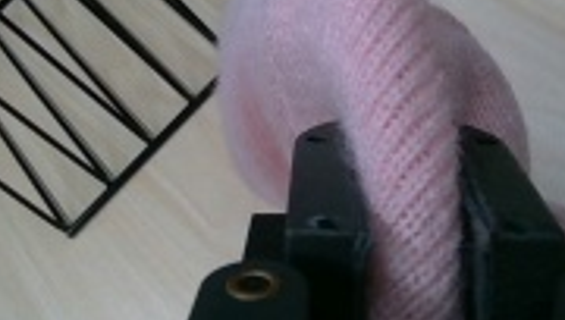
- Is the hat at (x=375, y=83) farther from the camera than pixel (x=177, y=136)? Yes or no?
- no
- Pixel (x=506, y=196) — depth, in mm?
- 82 mm, roughly.
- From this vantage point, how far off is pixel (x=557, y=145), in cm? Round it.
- It's roughly 28 cm from the lens.
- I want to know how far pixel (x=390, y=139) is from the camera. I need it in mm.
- It's roughly 81 mm from the lens.
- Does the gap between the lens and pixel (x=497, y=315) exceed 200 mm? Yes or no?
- no
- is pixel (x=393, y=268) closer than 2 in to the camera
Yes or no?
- no
